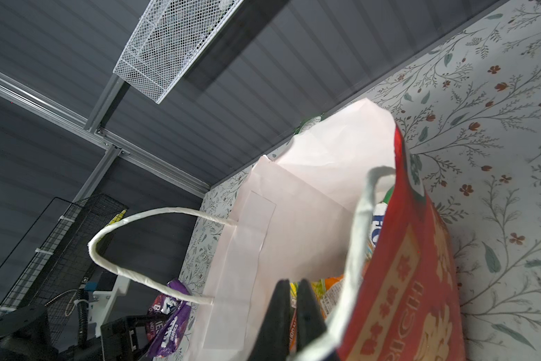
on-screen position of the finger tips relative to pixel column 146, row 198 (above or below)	below
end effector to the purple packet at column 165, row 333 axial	6.5 in
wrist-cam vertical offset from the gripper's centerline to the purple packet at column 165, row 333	down 13.1 in
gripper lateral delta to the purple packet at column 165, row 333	left 8.7 in
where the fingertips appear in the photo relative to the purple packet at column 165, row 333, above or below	above
